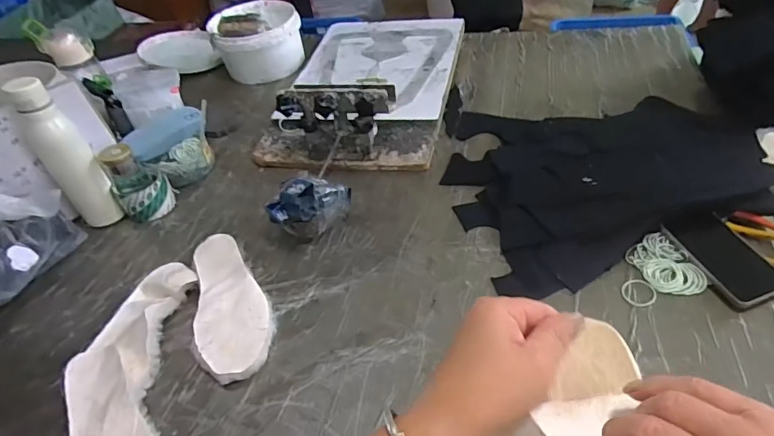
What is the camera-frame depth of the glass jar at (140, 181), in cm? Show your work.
Edges: (113, 144), (161, 218)
True span across the line of sight ≈ 14.8 cm
Span in the image = sqrt((161 - 113)^2 + (218 - 144)^2) = 88 px
Focal length ≈ 480 px
Distance from the camera = focal length * true span / span in the image = 480 * 14.8 / 88 = 80.7 cm
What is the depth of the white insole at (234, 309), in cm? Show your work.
Edges: (226, 234), (226, 385)
True span across the line of sight ≈ 20.9 cm
Span in the image = 385 - 234 = 151 px
Distance from the camera = focal length * true span / span in the image = 480 * 20.9 / 151 = 66.4 cm
